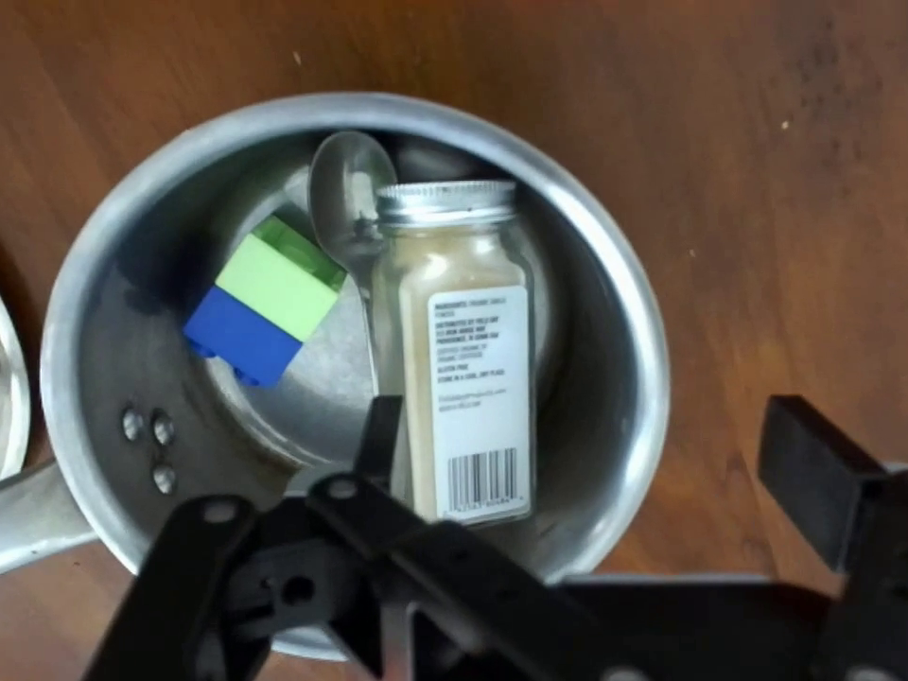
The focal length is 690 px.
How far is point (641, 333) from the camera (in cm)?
16.6
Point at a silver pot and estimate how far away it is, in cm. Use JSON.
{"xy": [651, 379], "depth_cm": 17.0}
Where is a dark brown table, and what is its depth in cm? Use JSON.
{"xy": [794, 236], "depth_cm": 24.9}
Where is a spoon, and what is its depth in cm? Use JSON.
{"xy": [348, 204], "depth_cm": 19.9}
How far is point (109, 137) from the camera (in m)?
0.22
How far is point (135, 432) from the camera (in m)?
0.19
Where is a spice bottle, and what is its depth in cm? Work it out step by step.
Location: (466, 379)
Edge pixels: (377, 354), (532, 350)
Apparent span = √((532 - 377)² + (354 - 350)²) = 155 px
Real span ≈ 4.7 cm
Depth = focal length · real span / apparent span = 690 · 4.7 / 155 = 20.9 cm
